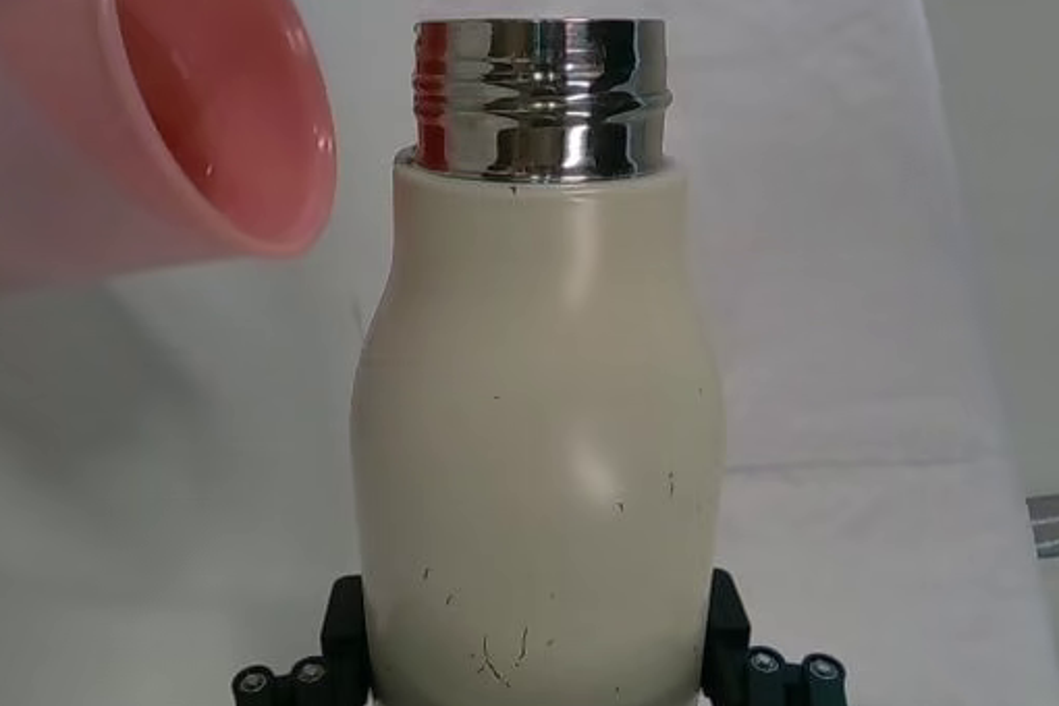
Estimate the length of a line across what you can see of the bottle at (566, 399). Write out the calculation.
Physical span ≈ 6.3 cm
Opposite edges: (353, 410), (718, 392)
Span in pixels = sqrt((718 - 353)^2 + (410 - 392)^2) = 365 px
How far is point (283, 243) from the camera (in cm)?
15.4
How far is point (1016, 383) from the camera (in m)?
0.682
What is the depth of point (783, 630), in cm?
52.4
